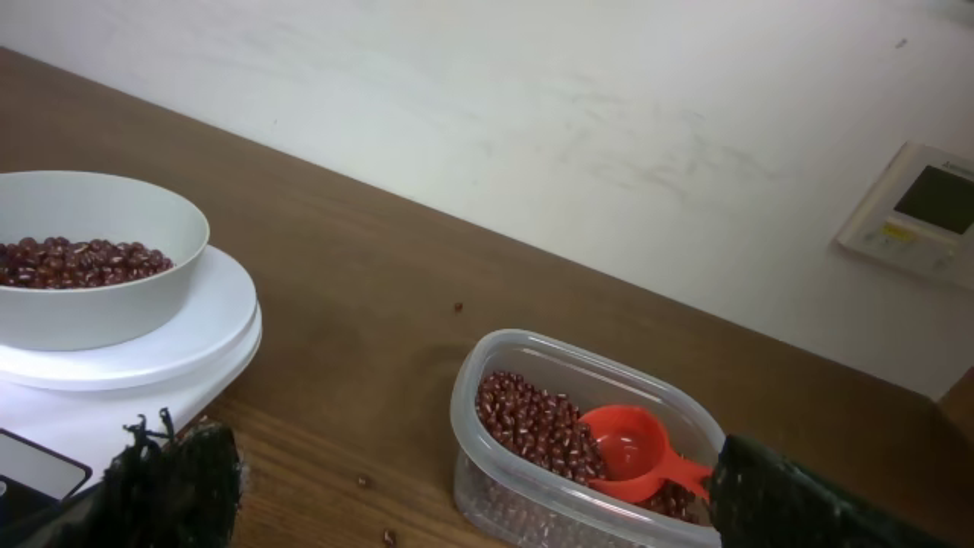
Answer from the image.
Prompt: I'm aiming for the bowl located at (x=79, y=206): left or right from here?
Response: left

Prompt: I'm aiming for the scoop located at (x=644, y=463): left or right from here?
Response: right

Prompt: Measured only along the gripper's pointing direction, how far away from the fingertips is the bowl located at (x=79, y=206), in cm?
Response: 21.1 cm

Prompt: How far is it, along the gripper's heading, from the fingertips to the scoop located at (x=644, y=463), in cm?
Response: 14.3 cm

